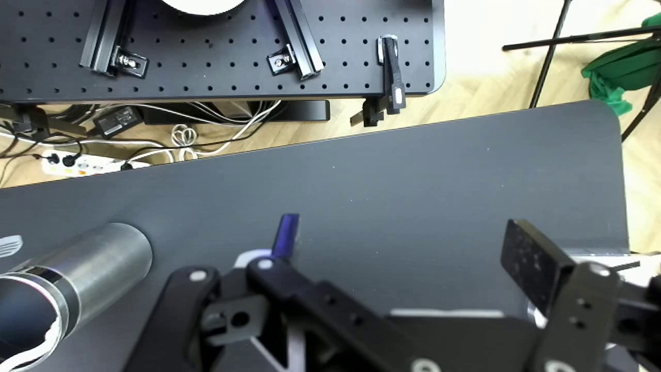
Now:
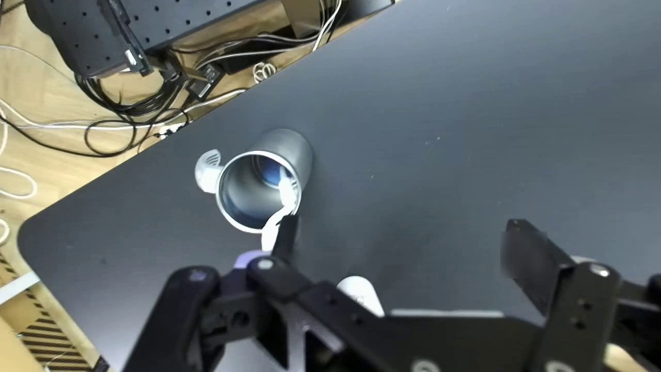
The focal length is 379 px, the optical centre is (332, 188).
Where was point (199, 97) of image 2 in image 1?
[104, 134]
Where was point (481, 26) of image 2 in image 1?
[358, 193]
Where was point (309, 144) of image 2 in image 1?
[152, 248]
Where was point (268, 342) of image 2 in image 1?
on the gripper
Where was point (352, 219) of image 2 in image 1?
hidden
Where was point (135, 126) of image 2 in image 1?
[18, 137]
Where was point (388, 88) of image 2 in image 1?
[254, 220]
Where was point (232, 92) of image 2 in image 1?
[142, 141]
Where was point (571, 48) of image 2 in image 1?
[431, 240]
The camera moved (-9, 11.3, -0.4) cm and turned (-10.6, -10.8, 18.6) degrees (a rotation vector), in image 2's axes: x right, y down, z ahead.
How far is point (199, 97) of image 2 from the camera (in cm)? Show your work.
In image 1: (104, 134)
Lens distortion: small
Corrected for the turn = (104, 134) rotated by (10.6, 10.8, -18.6) degrees = (172, 130)
Shift in y = 130 - 97 = 33 px
Pixels from centre = 130 - 188 = -58 px
Depth = (focal length × move down - pixels from centre × move ahead) / shift = (379 × 11.3 - (-58) × (-0.4)) / 33 = (4282.7 - 23.2) / 33 = 4259.5 / 33 = 129.1 cm
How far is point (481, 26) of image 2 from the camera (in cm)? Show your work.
In image 1: (358, 193)
Lens distortion: small
Corrected for the turn = (358, 193) rotated by (10.6, 10.8, -18.6) degrees = (420, 101)
Shift in y = 101 - 26 = 75 px
Pixels from centre = 101 - 188 = -87 px
Depth = (focal length × move down - pixels from centre × move ahead) / shift = (379 × 11.3 - (-87) × (-0.4)) / 75 = (4282.7 - 34.8) / 75 = 4247.9 / 75 = 56.6 cm
